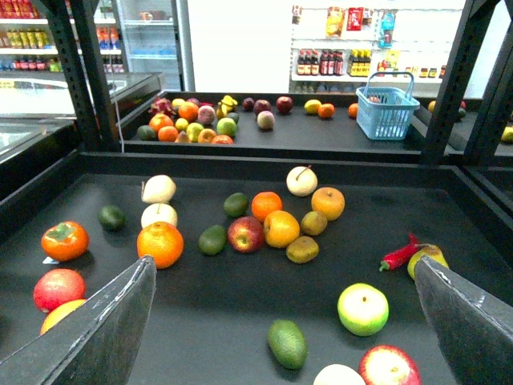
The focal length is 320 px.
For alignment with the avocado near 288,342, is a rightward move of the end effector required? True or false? True
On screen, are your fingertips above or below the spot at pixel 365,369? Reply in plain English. In the image, the fingertips are above the spot at pixel 365,369.
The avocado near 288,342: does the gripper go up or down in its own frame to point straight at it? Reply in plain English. In the gripper's own frame, pointing straight at the avocado near 288,342 requires the gripper to move down.
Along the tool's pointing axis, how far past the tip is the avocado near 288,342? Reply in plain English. Ignoring sideways offset, the avocado near 288,342 is ahead of the fingertips along the tool axis by 23.7 centimeters.
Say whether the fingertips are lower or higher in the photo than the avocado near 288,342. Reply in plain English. The fingertips are higher in the photo.
